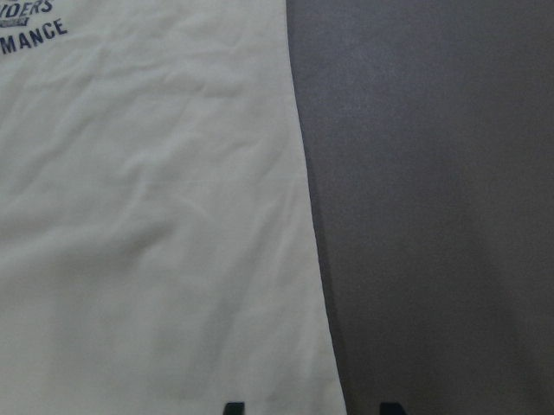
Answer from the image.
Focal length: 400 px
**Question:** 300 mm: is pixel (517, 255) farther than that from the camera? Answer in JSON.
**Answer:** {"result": false}

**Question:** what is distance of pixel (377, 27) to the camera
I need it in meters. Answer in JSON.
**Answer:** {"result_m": 0.228}

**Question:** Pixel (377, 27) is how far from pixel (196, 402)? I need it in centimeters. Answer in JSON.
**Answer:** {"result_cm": 21.3}

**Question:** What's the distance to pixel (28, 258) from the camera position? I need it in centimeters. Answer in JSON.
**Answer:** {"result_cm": 18.2}

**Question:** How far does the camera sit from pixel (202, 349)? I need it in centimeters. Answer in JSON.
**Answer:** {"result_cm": 16.7}

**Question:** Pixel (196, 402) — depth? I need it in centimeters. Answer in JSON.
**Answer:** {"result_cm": 16.0}

